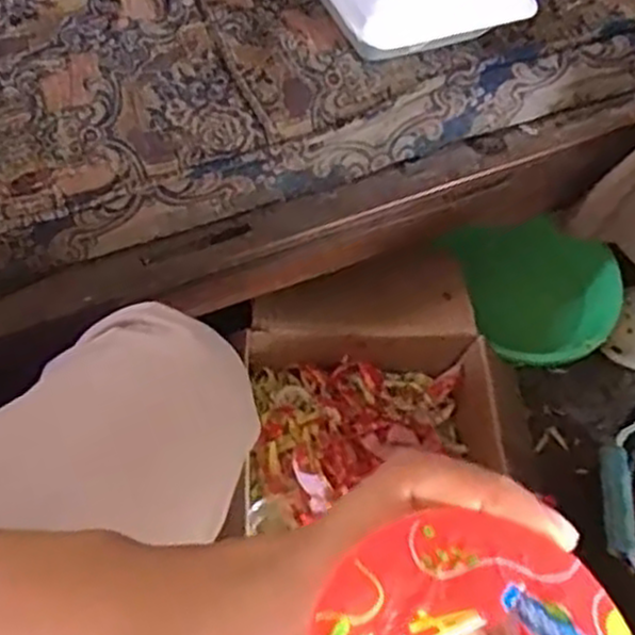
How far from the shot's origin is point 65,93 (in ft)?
2.039

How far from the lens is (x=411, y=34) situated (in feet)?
2.108

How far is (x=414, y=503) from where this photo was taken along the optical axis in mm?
201

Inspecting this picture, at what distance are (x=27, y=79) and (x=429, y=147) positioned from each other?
1.196ft

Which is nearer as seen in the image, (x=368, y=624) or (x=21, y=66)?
(x=368, y=624)

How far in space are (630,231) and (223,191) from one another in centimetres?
45.2

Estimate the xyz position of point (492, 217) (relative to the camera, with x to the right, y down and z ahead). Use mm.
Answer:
(177, -105, 817)

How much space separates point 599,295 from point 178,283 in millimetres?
523

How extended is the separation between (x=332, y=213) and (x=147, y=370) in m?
0.268

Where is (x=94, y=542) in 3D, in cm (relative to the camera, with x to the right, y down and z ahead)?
(-7.0, 6.8, 25.0)

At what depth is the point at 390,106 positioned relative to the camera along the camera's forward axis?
672mm

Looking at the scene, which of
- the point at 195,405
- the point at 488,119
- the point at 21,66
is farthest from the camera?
the point at 488,119

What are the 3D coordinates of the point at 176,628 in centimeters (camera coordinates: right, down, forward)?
(-3.7, 7.6, 21.0)

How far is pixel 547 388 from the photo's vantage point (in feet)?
3.167

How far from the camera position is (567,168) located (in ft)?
2.545

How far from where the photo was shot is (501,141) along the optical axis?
74.2cm

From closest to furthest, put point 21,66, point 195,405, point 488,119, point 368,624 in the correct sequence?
point 368,624 → point 195,405 → point 21,66 → point 488,119

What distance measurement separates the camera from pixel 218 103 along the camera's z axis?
0.651 m

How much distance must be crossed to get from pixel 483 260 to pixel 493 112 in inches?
11.61

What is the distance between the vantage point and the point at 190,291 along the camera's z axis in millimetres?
667

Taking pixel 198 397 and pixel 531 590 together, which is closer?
pixel 531 590

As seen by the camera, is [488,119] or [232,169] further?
[488,119]

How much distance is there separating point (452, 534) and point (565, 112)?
63.8 cm
